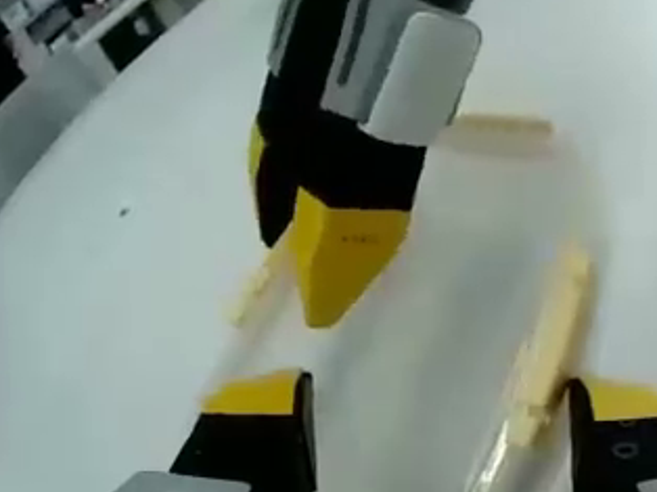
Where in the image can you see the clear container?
(427, 359)

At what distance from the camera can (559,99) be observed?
0.827 ft

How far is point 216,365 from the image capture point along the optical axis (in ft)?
0.85

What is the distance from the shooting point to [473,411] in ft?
0.58

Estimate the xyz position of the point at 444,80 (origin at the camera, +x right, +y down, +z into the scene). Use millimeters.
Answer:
(25, -37, 92)

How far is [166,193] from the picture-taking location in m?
0.41

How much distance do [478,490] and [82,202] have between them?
0.56 m

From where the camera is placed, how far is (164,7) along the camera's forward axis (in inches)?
116.72

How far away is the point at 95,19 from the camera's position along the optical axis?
10.123 feet

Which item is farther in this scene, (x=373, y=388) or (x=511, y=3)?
(x=511, y=3)

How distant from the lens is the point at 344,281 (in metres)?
0.13

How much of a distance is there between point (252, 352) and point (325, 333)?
0.158 ft

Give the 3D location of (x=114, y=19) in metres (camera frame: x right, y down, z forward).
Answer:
(-1.572, -1.411, 2.513)

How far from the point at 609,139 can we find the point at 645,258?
8.6 cm

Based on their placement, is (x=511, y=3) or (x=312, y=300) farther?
(x=511, y=3)

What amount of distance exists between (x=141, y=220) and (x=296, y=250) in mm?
330

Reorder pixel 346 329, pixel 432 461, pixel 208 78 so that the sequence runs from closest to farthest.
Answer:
pixel 432 461
pixel 346 329
pixel 208 78

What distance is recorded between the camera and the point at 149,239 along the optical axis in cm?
37.9
